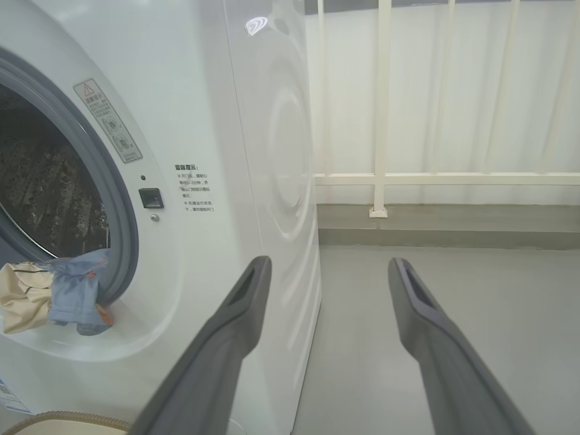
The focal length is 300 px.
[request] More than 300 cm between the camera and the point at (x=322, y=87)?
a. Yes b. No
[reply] b
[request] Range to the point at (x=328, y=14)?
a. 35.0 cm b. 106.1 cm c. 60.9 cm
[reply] b
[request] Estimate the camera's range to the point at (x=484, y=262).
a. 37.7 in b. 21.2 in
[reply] a
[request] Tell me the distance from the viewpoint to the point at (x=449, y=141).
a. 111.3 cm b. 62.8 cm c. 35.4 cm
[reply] a
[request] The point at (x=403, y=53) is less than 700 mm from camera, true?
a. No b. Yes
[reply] a
